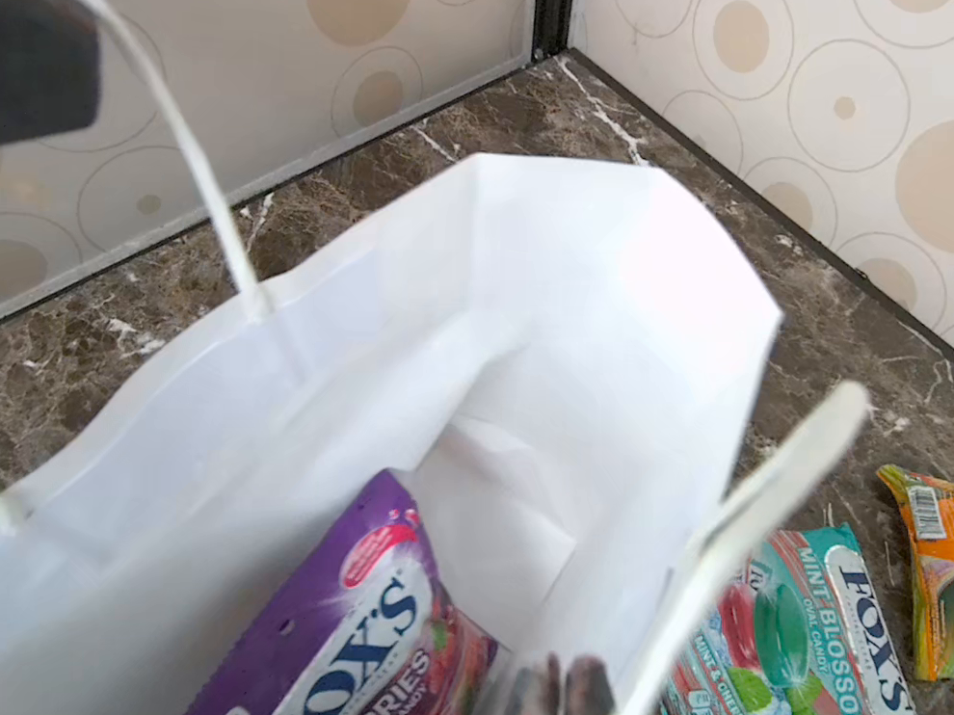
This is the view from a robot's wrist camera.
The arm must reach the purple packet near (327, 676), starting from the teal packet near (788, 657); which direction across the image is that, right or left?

left

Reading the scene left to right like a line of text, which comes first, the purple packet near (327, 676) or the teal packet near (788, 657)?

the purple packet

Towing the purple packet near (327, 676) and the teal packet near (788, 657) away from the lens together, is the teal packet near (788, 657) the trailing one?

no

